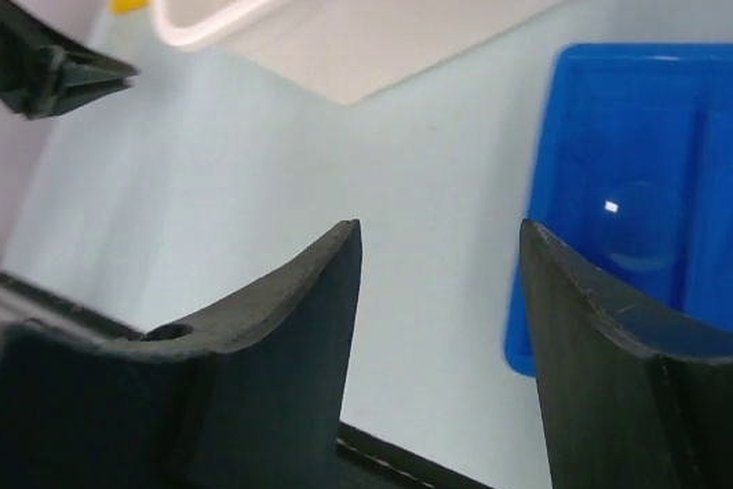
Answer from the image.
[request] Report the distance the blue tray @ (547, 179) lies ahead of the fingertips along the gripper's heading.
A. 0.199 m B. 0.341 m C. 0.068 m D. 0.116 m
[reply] D.
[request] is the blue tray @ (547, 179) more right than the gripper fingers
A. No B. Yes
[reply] B.
